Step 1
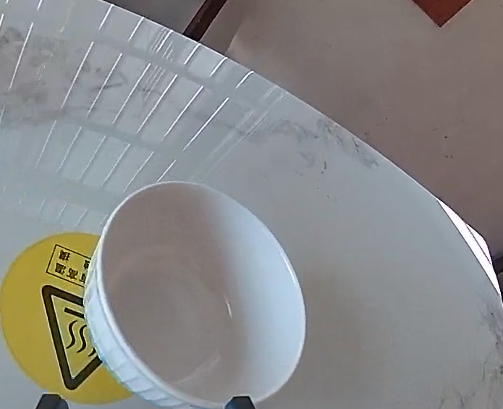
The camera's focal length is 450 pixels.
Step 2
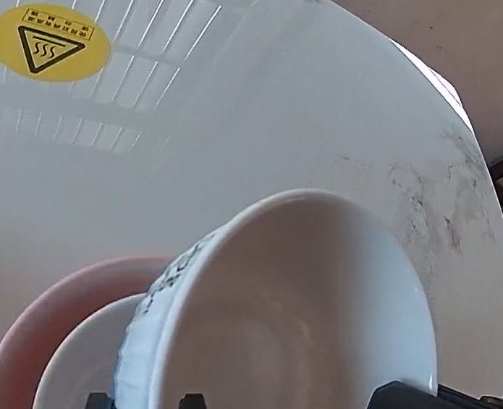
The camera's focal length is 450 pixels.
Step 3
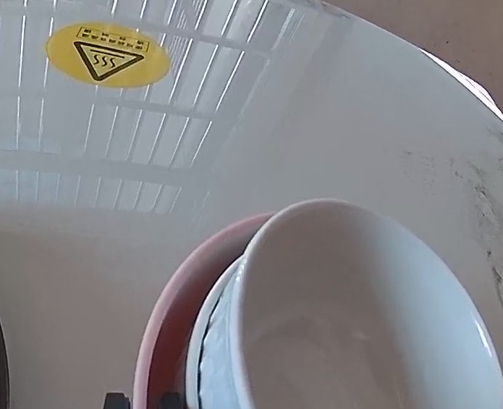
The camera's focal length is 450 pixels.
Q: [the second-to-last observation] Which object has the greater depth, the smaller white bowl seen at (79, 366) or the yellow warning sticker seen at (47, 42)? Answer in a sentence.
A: Measured from the camera, the farther of the smaller white bowl seen at (79, 366) and the yellow warning sticker seen at (47, 42) is the yellow warning sticker.
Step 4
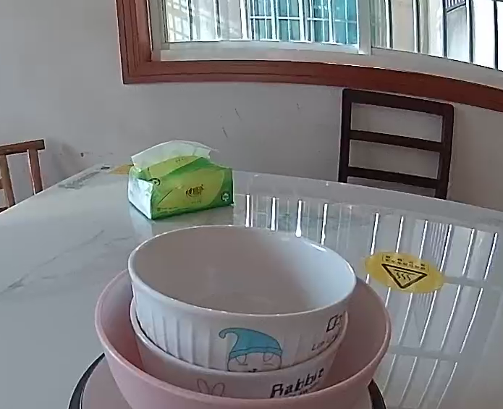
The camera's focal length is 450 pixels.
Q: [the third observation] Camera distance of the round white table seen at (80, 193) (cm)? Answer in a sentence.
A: In camera coordinates, the round white table seen at (80, 193) has a depth of 22.8 cm.
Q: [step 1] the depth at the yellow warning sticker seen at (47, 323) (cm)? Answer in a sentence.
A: The z-distance from the camera to the yellow warning sticker seen at (47, 323) is 20.1 cm.
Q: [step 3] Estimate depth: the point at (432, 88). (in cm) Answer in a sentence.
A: The camera is separated from the point at (432, 88) by 60.6 cm.
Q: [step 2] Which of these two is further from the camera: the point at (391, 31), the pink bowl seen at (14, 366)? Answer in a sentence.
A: Between the point at (391, 31) and the pink bowl seen at (14, 366), the one lying at greater depth is the point at (391, 31).
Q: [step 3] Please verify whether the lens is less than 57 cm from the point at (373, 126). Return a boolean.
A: true
